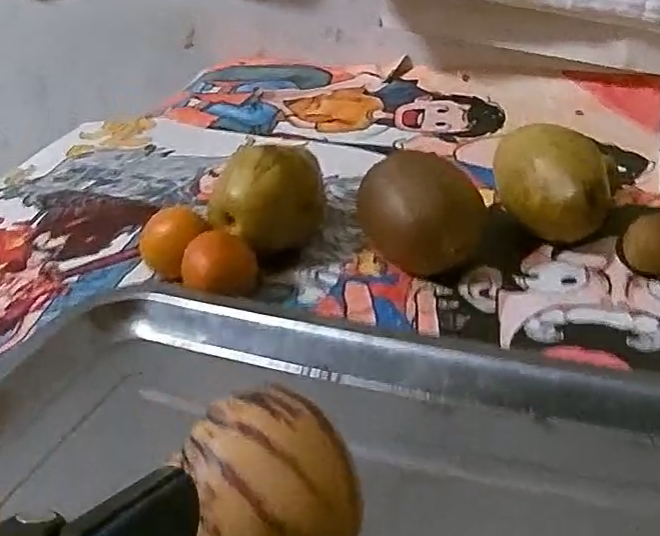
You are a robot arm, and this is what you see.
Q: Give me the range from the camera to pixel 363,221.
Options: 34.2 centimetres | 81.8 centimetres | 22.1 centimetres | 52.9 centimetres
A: 34.2 centimetres
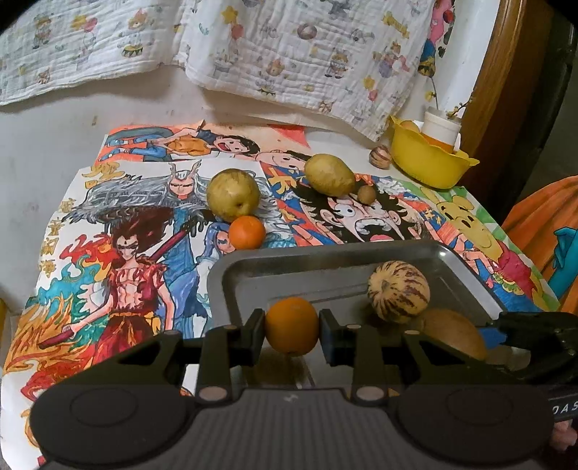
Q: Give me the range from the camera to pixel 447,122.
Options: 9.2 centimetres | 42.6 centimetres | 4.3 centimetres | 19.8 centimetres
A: 42.6 centimetres
